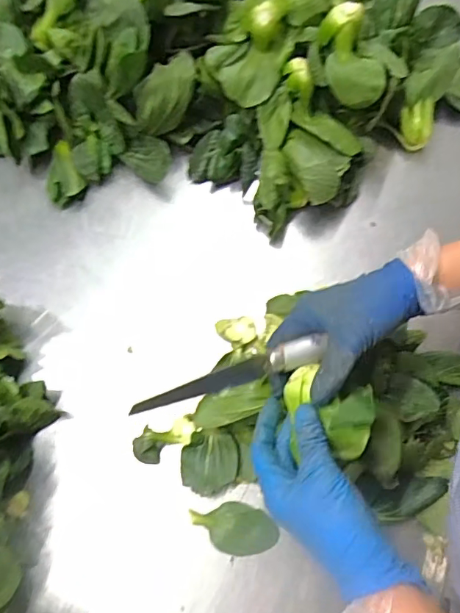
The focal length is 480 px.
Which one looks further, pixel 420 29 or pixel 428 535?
pixel 420 29

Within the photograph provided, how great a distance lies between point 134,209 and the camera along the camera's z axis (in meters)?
0.56

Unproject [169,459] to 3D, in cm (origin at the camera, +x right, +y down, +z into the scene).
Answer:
(-5.8, 14.8, 45.0)

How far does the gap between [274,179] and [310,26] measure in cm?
17.0

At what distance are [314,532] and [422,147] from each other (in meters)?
0.45

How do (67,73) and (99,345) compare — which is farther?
(67,73)

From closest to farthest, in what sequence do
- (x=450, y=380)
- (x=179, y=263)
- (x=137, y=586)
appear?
(x=137, y=586)
(x=450, y=380)
(x=179, y=263)

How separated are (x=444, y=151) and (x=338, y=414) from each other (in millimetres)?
386

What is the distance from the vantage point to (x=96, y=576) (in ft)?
1.35

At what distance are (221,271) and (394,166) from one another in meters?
0.23

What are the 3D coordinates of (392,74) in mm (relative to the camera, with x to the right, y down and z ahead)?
(167, -236, 515)

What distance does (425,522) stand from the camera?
41.4 cm

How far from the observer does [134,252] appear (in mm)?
526

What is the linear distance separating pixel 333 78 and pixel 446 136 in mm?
161

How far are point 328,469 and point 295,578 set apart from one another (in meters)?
0.15

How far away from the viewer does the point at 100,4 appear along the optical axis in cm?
53.2

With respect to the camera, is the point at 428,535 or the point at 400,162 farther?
the point at 400,162

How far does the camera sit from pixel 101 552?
42.3 centimetres

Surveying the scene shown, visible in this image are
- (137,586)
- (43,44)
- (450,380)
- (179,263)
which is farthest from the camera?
(43,44)

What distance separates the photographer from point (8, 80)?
1.731ft

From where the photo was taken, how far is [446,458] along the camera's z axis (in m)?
0.43

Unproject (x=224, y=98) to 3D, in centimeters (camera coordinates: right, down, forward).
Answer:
(-0.6, -22.6, 54.6)

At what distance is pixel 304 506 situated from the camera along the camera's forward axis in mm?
305
